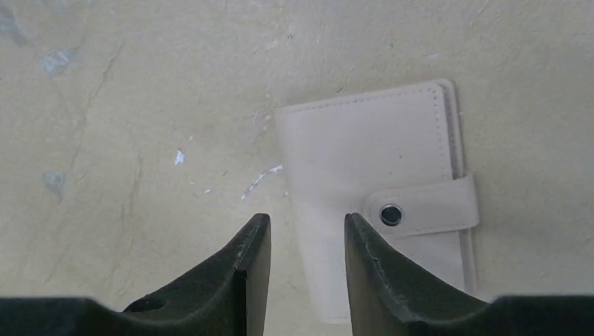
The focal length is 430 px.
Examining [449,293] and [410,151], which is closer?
[449,293]

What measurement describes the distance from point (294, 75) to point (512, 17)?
95 millimetres

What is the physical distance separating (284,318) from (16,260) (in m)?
0.18

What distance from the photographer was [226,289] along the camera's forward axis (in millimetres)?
83

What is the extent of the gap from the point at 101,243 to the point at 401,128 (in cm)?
18.2

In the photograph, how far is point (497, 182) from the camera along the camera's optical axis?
0.612 ft

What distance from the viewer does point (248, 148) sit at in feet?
0.71

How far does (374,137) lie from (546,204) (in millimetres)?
80

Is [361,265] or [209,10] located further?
[209,10]

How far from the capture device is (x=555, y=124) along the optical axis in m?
0.18

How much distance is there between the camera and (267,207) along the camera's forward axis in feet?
0.72

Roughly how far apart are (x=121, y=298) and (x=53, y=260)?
0.05m

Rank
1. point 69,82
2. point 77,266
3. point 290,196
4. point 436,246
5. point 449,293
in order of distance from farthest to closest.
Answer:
point 77,266 > point 69,82 > point 290,196 > point 436,246 > point 449,293

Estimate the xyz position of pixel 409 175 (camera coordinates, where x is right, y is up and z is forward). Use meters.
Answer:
(0.051, -0.004, 0.194)

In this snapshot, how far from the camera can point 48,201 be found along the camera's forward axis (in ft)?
0.85

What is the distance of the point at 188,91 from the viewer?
21.8cm

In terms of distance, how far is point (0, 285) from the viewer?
28.4cm

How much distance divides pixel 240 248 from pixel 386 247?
37mm

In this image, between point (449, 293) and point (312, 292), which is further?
point (312, 292)

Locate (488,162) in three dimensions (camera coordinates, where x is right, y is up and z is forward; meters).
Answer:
(0.084, 0.003, 0.186)

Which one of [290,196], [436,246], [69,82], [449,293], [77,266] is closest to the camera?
[449,293]

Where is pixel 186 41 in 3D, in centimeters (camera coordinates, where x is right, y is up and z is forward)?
(-5.3, 6.1, 21.3)

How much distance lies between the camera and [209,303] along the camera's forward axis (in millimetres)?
73
